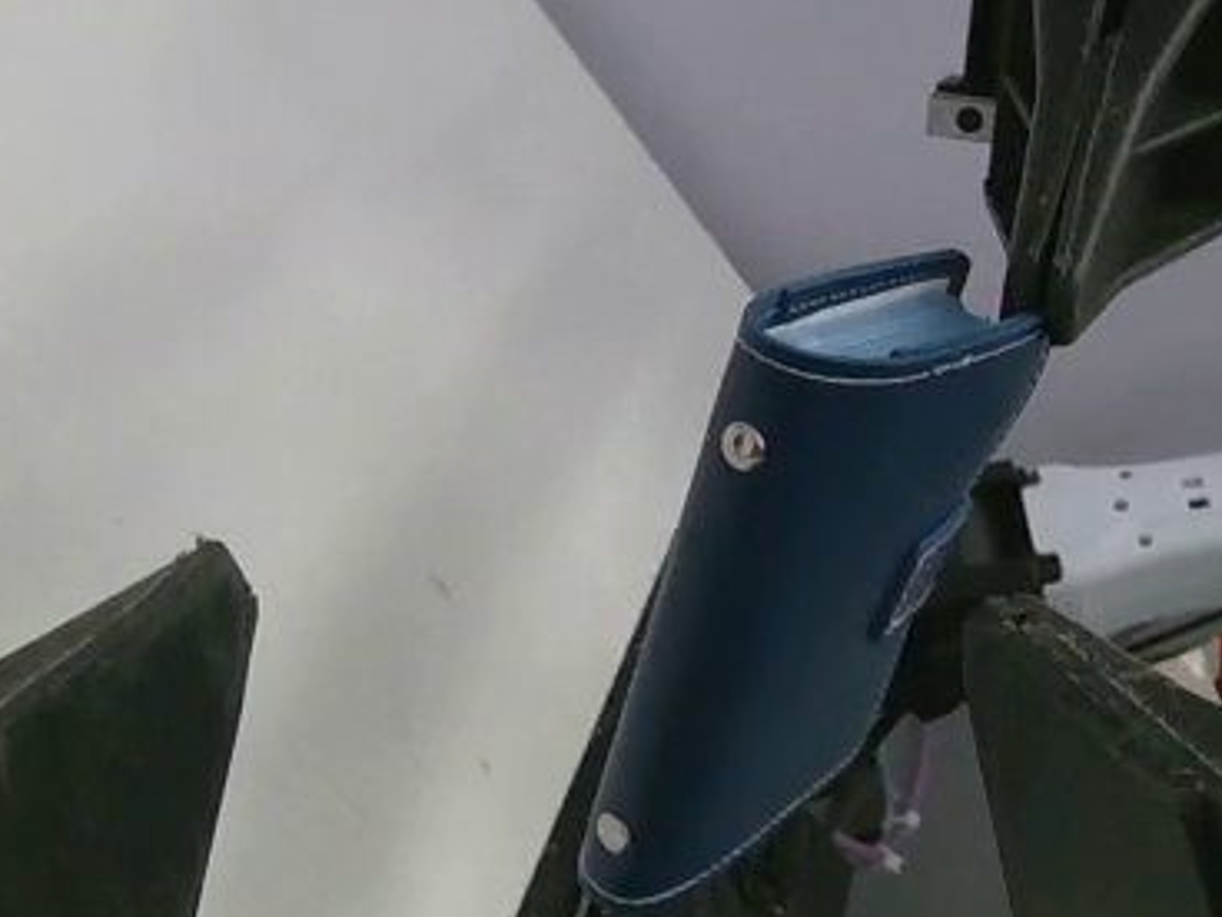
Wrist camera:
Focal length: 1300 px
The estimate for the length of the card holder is 119 mm.
